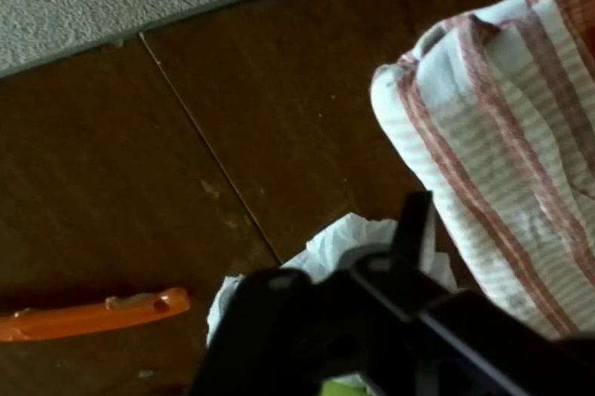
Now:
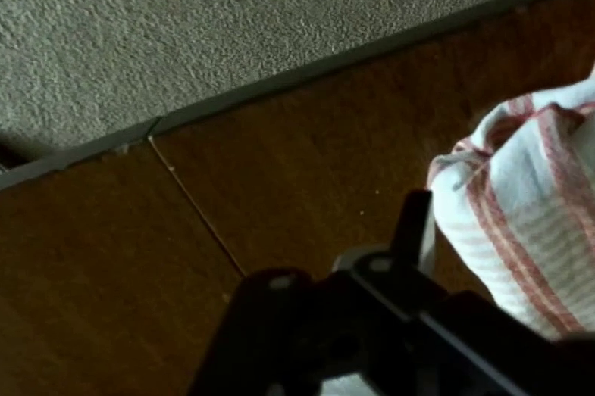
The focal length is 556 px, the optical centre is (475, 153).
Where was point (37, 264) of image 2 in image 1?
[48, 141]
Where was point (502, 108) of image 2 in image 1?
[439, 26]
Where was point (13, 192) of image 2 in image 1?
[30, 75]
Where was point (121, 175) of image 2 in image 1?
[118, 65]
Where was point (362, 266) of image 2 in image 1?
on the gripper
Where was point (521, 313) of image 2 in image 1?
[449, 206]
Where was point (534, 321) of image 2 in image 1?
[460, 216]
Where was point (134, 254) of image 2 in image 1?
[128, 138]
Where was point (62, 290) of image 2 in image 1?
[68, 166]
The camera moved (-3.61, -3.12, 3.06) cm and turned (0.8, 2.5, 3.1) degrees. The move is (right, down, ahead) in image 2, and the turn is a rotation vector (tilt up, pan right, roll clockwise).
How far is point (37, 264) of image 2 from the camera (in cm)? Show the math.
Match in image 1: (48, 141)
Lens distortion: small
Without the rotation = (48, 141) rotated by (-0.8, -2.5, -3.1) degrees = (8, 173)
Shift in y = 173 - 264 = -91 px
Pixels from centre = 173 - 153 = 20 px
Depth = (focal length × move down - pixels from centre × move ahead) / shift = (556 × (-3.12) - 20 × 3.06) / (-91) = (-1734.72 - 61.2) / (-91) = -1795.92 / (-91) = 19.7 cm
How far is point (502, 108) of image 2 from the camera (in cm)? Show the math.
Match in image 1: (439, 26)
Lens distortion: small
Without the rotation = (439, 26) rotated by (-0.8, -2.5, -3.1) degrees = (408, 36)
Shift in x = 408 - 502 = -94 px
Pixels from centre = 408 - 475 = -67 px
Depth = (focal length × move right - pixels from centre × move ahead) / shift = (556 × (-3.61) - (-67) × 3.06) / (-94) = (-2007.16 - (-205.02)) / (-94) = -1802.14 / (-94) = 19.2 cm
